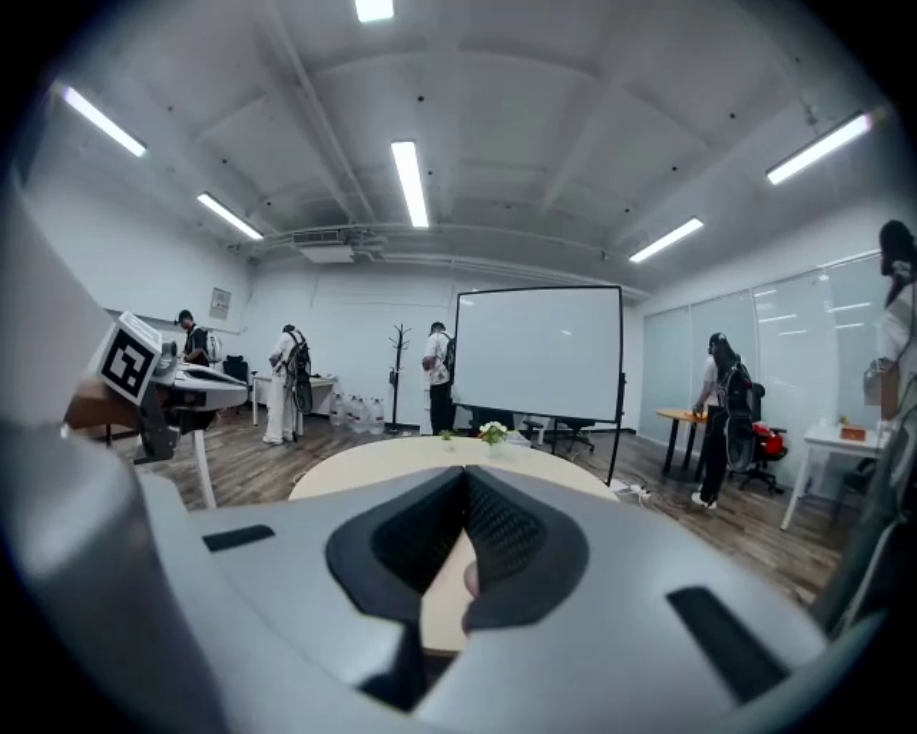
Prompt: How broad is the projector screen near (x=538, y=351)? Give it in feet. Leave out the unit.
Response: 3.8

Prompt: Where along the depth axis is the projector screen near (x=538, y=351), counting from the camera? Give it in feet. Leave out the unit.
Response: 4.7

